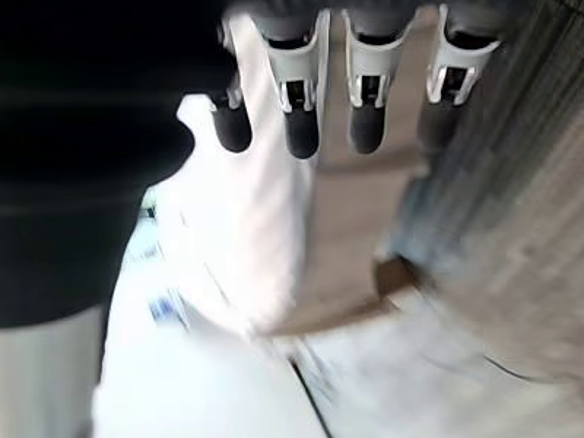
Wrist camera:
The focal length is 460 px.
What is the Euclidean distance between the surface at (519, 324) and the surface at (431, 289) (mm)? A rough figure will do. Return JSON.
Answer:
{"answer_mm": 269}
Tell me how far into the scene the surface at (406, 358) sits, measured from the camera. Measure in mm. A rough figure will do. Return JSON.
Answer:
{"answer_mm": 1486}
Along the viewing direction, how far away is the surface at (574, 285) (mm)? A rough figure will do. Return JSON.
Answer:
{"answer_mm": 833}
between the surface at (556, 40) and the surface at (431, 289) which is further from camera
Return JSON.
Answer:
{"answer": "surface at (431, 289)"}
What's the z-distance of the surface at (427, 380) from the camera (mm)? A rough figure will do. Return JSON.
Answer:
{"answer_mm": 1413}
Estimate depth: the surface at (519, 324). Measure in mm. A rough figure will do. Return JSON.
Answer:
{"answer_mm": 991}
